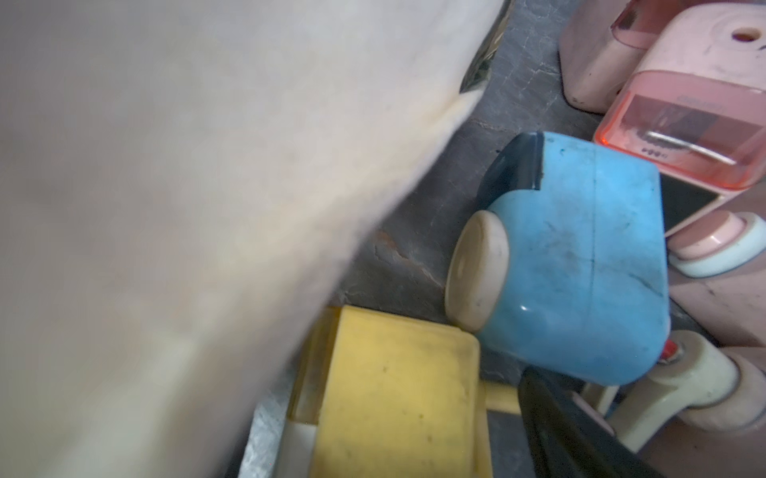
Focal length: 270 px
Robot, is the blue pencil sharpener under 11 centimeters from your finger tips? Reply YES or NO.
YES
